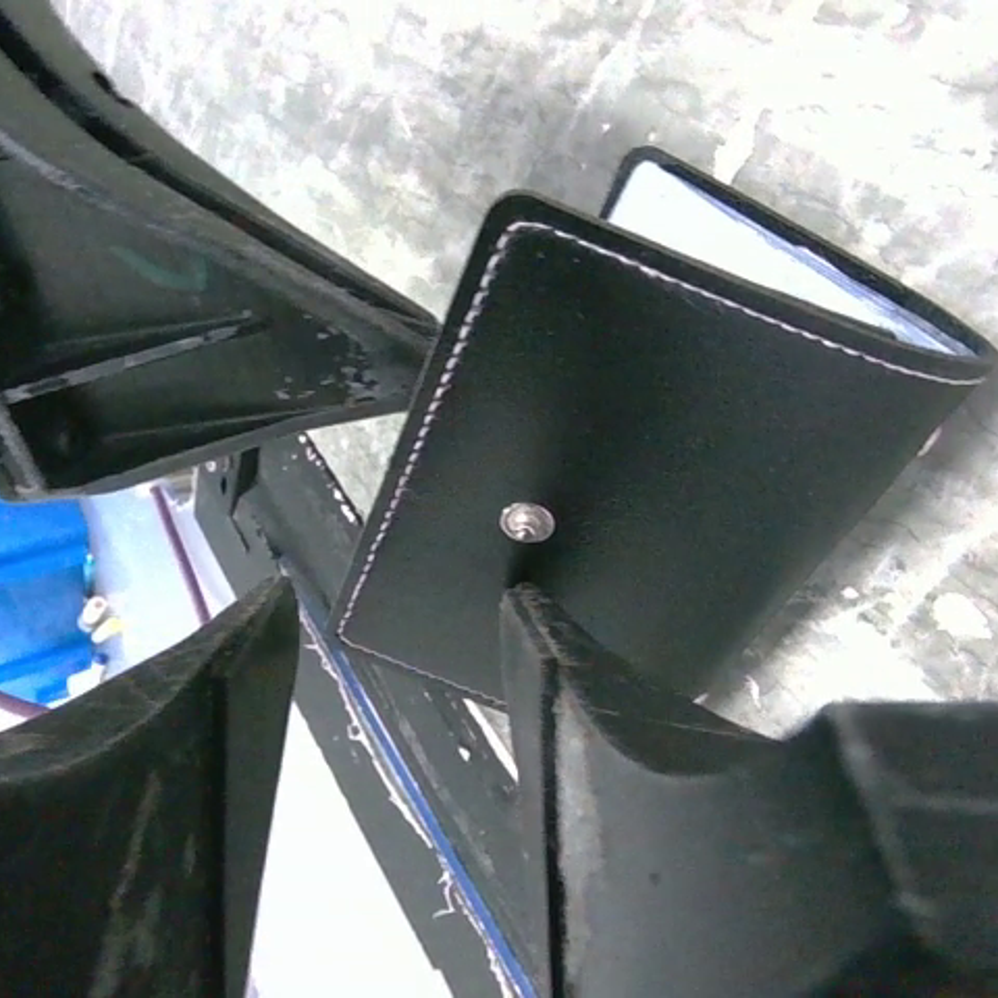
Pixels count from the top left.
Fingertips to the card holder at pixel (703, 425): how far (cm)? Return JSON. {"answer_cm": 5.8}
